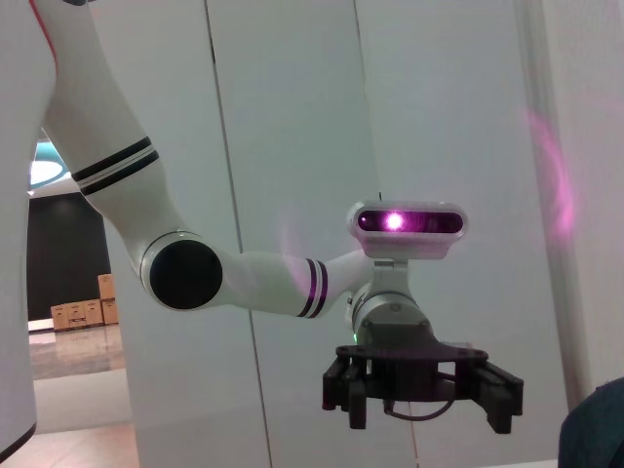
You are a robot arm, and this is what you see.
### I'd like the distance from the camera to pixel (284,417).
~157.3 centimetres.

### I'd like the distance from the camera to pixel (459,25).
~146.9 centimetres.

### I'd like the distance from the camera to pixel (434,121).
~149.6 centimetres.

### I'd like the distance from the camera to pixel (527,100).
~145.8 centimetres.

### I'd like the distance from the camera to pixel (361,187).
~156.6 centimetres.

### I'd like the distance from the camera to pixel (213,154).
~161.0 centimetres.

